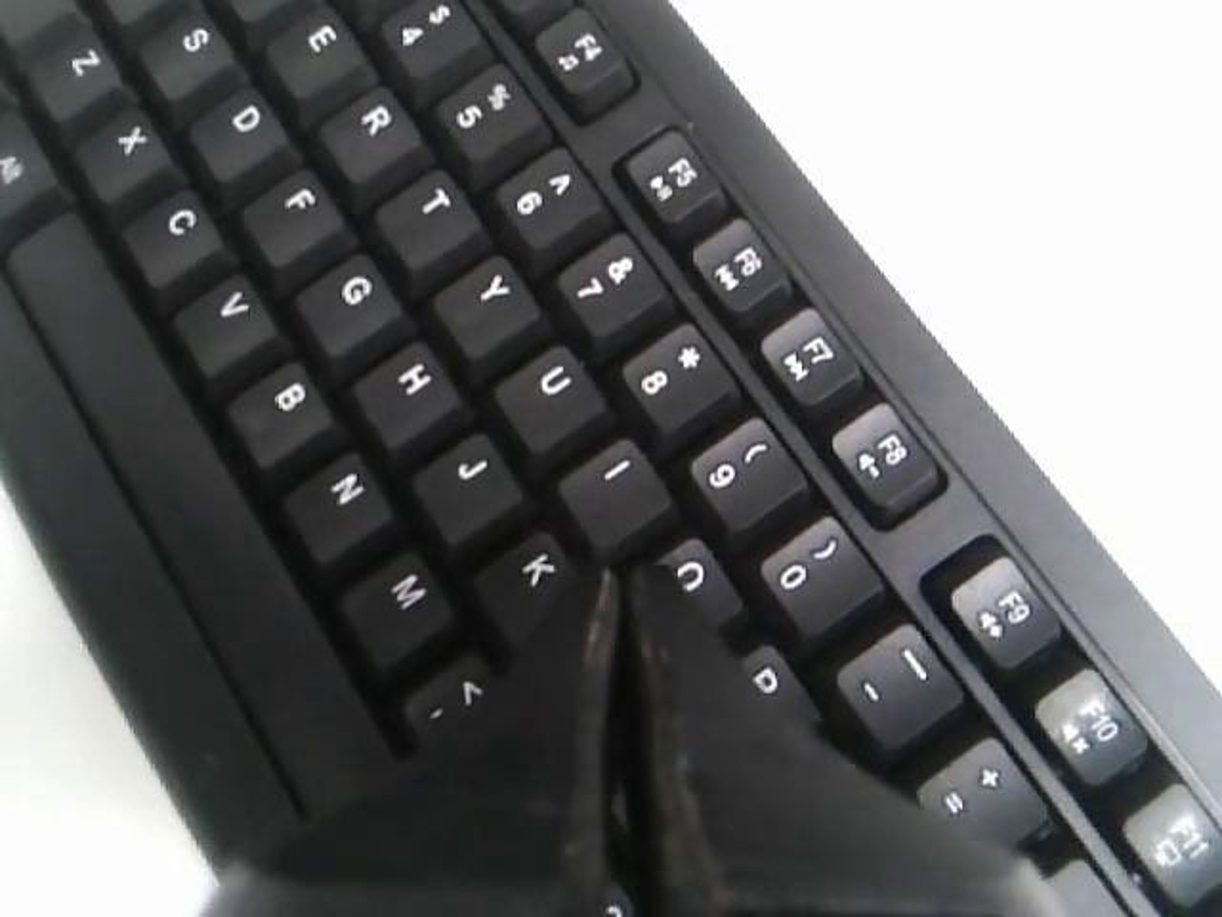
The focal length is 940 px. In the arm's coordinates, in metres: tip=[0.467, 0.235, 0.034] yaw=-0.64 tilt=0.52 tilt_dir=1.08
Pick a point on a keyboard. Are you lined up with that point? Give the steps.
Keyboard: pixel (409, 310)
Spot straight below the gripper: (629, 667)
Offset right in the picture ≈ -0.039 m
Offset up in the picture ≈ 0.057 m
Picture right, in the arm's axes = (cos(yaw), sin(yaw)) = (cos(-0.64), sin(-0.64)) = (0.802, -0.597)
Picture up, in the arm's axes = (-sin(yaw), cos(yaw)) = (0.597, 0.802)
Move = offset right · picture right + offset up · picture up = -0.039 · (0.802, -0.597) + 0.057 · (0.597, 0.802) = (0.003, 0.069) m
Goal = tip + move = (0.467, 0.235) + (0.003, 0.069) = (0.470, 0.304) m
Length of the move = √(0.003² + 0.069²) = 0.069 m
Lined up (within 0.02 m)? 0.069 ≥ 0.02, so no
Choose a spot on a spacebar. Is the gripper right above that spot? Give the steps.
Spacebar: pixel (294, 688)
Spot straight below the gripper: (629, 667)
Offset right in the picture ≈ -0.053 m
Offset up in the picture ≈ -0.004 m
Picture right, in the arm's axes = (cos(yaw), sin(yaw)) = (cos(-0.64), sin(-0.64)) = (0.802, -0.597)
Picture up, in the arm's axes = (-sin(yaw), cos(yaw)) = (0.597, 0.802)
Move = offset right · picture right + offset up · picture up = -0.053 · (0.802, -0.597) + (-0.004) · (0.597, 0.802) = (-0.045, 0.028) m
Goal = tip + move = (0.467, 0.235) + (-0.045, 0.028) = (0.422, 0.263) m
Length of the move = √((-0.045)² + 0.028²) = 0.053 m
Lined up (within 0.02 m)? 0.053 ≥ 0.02, so no
